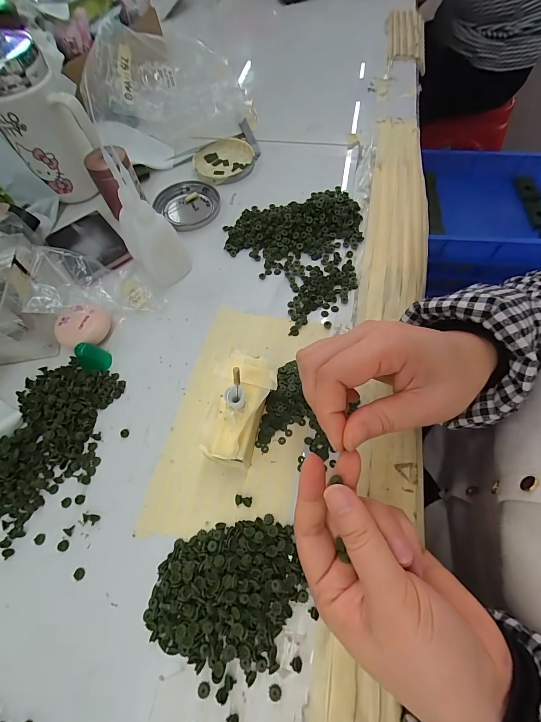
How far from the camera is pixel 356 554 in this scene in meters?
0.160

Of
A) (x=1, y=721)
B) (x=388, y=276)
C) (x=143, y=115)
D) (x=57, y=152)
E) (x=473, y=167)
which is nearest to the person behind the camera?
(x=1, y=721)

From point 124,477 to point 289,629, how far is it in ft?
0.510

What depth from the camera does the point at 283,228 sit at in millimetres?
342

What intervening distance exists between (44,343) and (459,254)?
2.913ft

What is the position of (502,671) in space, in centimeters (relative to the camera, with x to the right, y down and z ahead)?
(10.4, 13.9, 14.3)

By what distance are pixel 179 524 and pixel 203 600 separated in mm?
50

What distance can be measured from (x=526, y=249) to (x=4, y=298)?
1006mm

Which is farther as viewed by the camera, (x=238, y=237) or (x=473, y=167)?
(x=473, y=167)

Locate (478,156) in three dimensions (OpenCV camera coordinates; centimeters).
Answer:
(59.2, -58.2, 91.1)

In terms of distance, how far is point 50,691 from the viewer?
194 mm

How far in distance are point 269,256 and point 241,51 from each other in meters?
0.923

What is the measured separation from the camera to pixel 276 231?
13.50 inches

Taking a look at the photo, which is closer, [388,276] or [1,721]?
[1,721]

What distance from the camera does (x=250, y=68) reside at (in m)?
0.962

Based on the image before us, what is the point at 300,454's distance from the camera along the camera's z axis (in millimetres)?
249

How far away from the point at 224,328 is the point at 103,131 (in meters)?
0.348

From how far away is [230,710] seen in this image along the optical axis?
18.5 cm

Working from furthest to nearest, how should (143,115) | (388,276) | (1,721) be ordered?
(143,115) > (388,276) > (1,721)

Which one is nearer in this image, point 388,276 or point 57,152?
point 388,276

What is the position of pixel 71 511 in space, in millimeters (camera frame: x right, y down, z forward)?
(-148, 112, 239)

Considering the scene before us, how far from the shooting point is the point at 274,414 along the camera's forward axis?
260 mm

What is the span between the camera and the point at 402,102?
46.8cm
